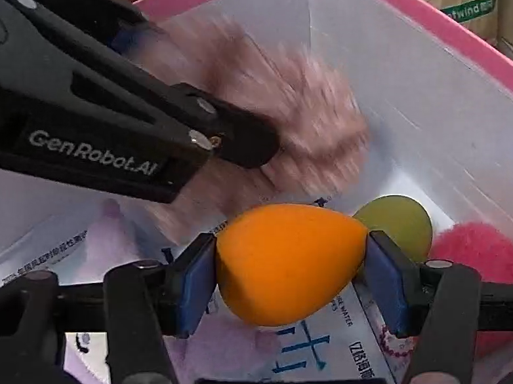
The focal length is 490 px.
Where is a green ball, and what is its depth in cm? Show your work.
Position in the image: (399, 217)
Opposite edges: (373, 201), (431, 242)
Size in pixels = √((431 - 373)² + (242 - 201)²) = 71 px
Physical size ≈ 3.2 cm
Depth = focal length · physical size / size in pixels = 490 · 3.2 / 71 = 22.1 cm
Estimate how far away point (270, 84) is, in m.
0.170
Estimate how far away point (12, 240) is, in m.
0.241
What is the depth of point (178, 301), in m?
0.096
